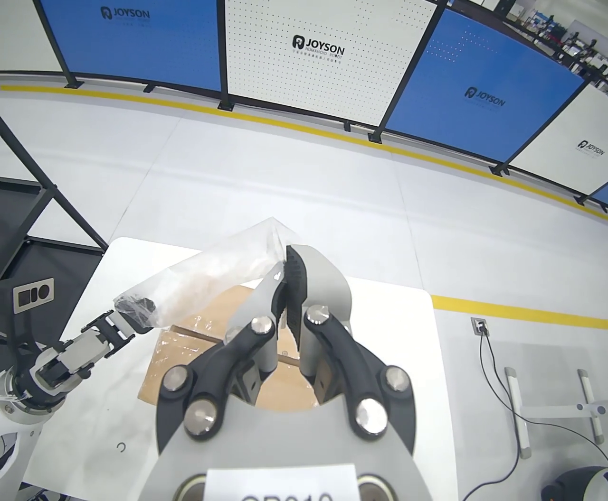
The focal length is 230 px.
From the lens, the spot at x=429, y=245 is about 165.7 centimeters away.
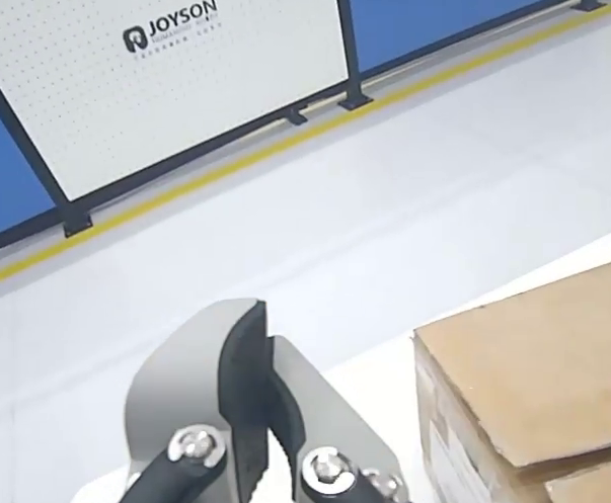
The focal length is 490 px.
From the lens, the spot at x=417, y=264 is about 151.4 centimeters away.
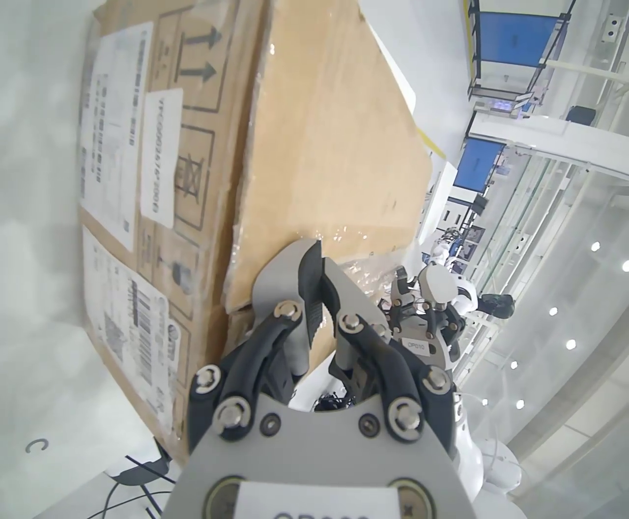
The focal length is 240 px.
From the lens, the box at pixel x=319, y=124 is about 9.0 centimeters away.
